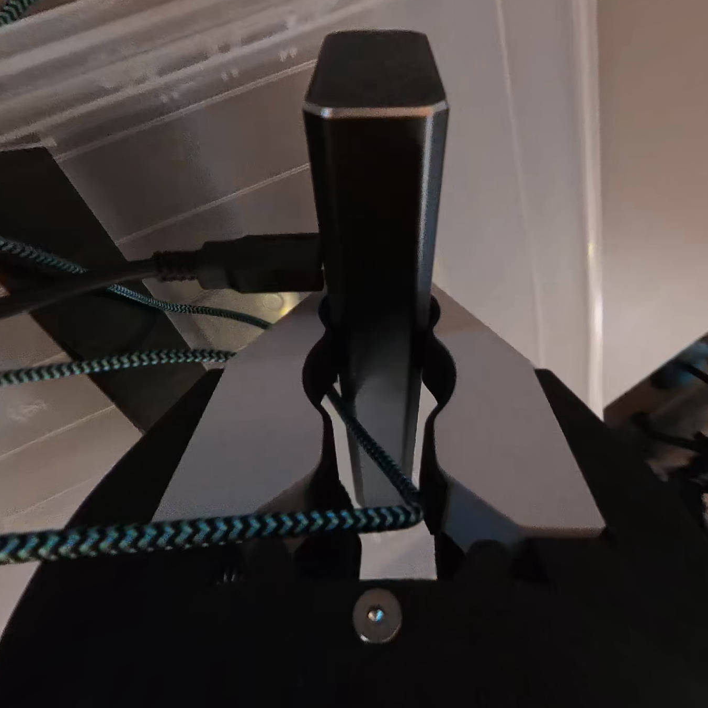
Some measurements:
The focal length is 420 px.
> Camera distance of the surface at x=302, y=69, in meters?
0.160 m
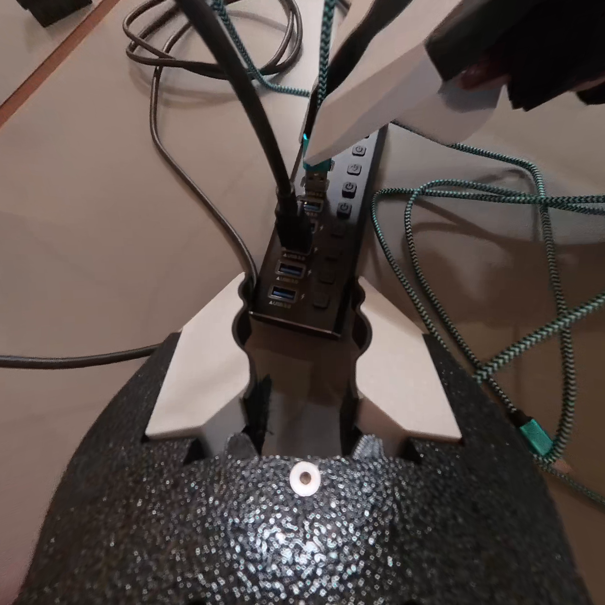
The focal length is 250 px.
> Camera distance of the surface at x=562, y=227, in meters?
0.151 m
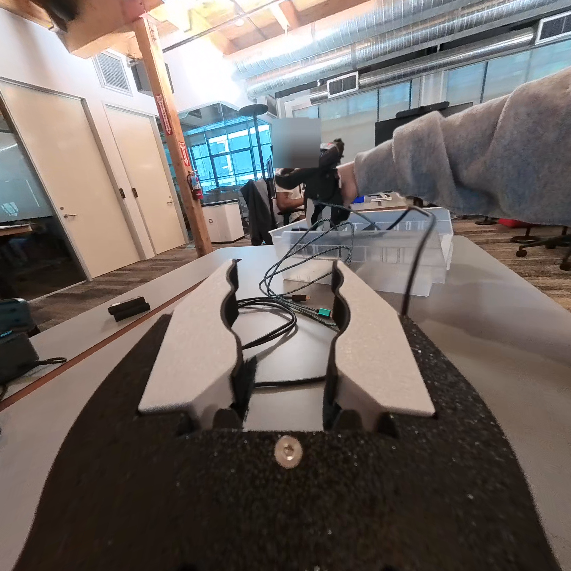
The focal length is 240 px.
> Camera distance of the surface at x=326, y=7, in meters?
3.879 m
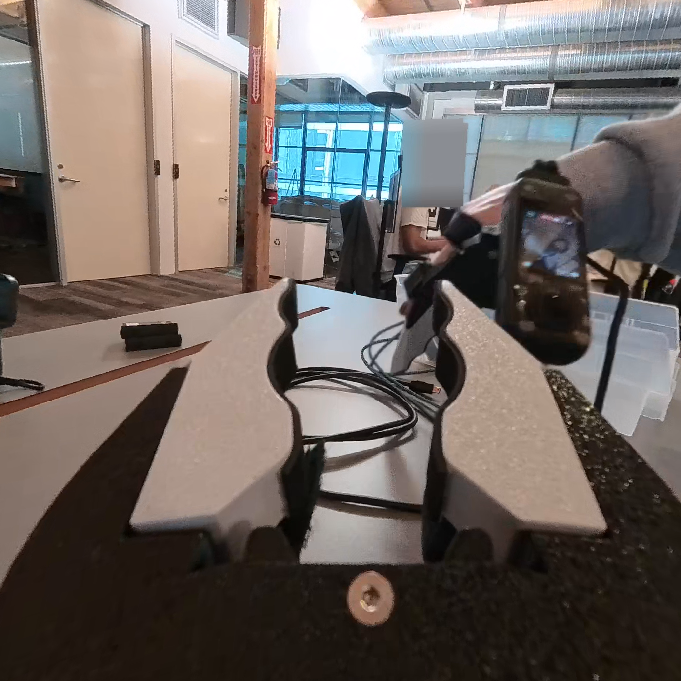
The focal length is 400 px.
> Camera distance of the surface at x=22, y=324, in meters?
2.613 m
